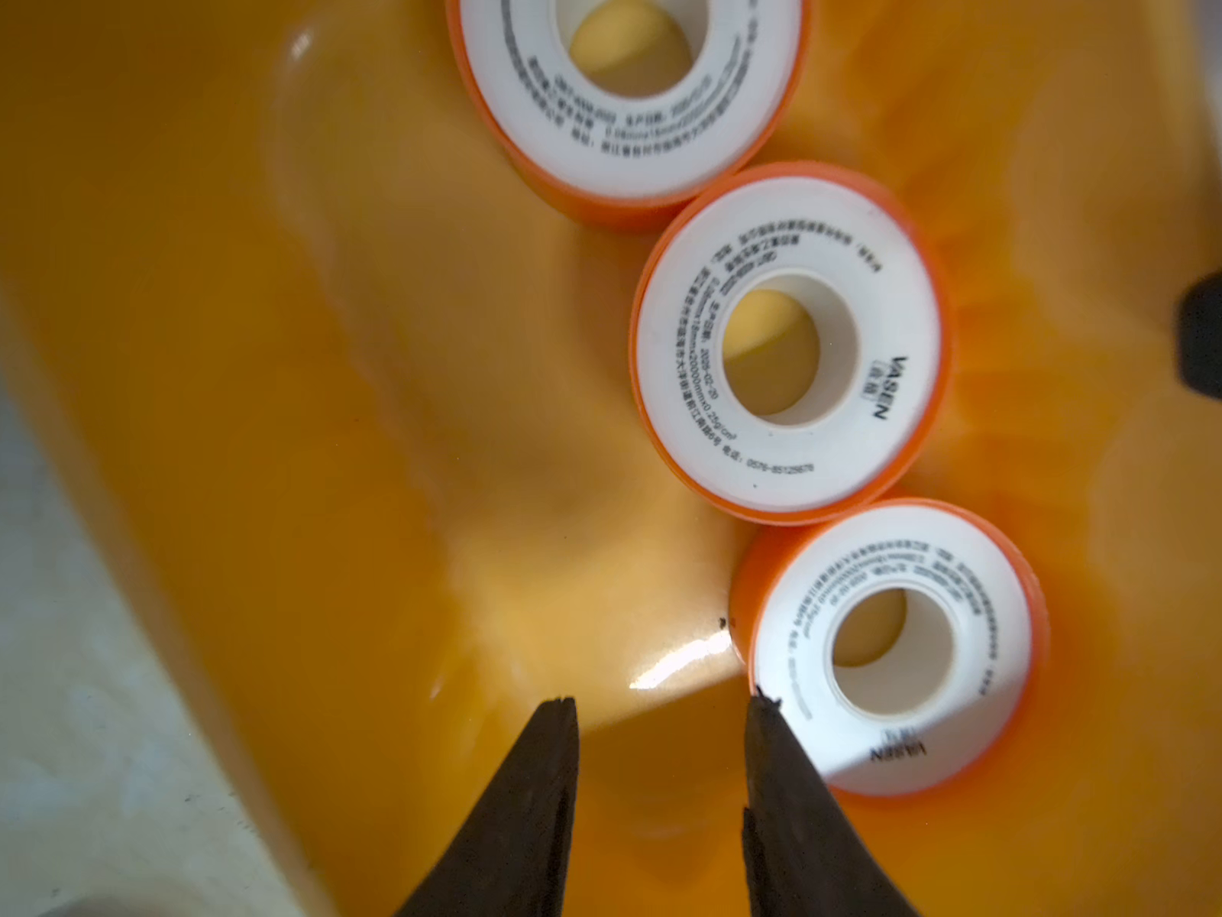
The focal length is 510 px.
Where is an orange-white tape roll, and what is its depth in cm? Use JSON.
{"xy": [615, 157], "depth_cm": 10.2}
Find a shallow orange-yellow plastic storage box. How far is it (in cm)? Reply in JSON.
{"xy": [304, 332], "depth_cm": 11.3}
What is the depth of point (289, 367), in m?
0.107
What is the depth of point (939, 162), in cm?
10.9
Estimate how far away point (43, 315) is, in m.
0.069
